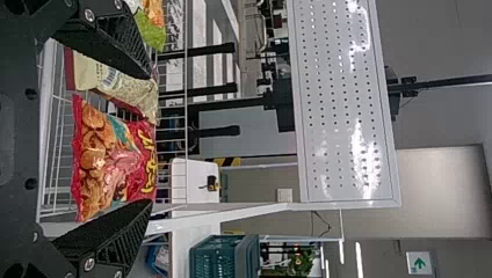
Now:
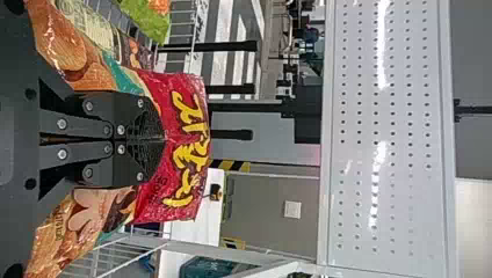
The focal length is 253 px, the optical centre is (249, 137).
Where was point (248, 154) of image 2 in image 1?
[238, 149]
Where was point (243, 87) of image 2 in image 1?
[224, 86]
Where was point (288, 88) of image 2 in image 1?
[268, 86]
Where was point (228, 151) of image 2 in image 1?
[218, 148]
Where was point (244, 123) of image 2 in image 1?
[230, 119]
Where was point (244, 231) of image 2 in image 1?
[242, 221]
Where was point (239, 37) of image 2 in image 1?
[215, 41]
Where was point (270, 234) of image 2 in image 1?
[267, 221]
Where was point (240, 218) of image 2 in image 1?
hidden
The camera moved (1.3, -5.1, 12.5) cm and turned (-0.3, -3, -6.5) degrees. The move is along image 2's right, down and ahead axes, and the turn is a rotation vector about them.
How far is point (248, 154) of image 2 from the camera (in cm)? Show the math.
In image 1: (238, 149)
Lens distortion: small
Corrected for the turn = (238, 149) rotated by (0.3, 3, 6.5) degrees = (250, 147)
Disparity in y = 147 - 154 = -7 px, too small to triangulate
Depth by eye: about 210.7 cm
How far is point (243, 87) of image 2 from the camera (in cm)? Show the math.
In image 1: (224, 86)
Lens distortion: small
Corrected for the turn = (224, 86) rotated by (0.3, 3, 6.5) degrees = (243, 83)
Disparity in y = 83 - 87 = -4 px, too small to triangulate
Depth by eye: about 172.2 cm
